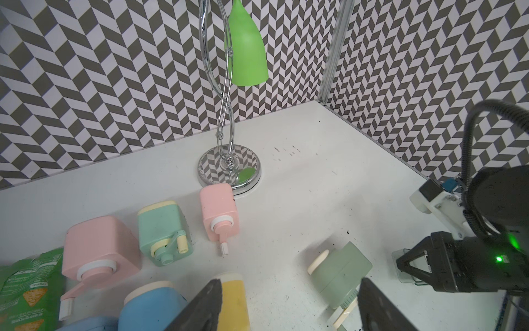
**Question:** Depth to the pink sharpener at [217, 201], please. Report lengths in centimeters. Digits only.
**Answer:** 30.4

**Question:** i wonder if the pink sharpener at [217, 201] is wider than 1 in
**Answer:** yep

